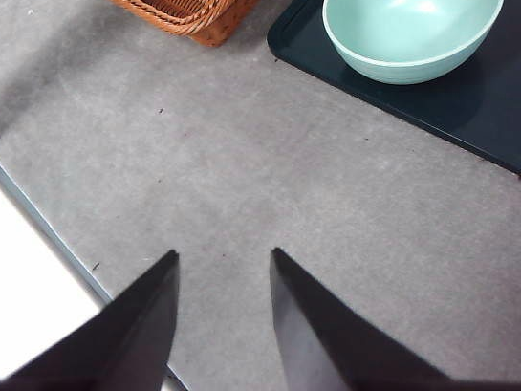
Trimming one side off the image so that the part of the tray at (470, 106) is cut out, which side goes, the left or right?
right
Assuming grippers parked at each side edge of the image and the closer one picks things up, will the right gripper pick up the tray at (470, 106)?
yes
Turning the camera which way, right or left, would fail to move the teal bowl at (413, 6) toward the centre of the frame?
left
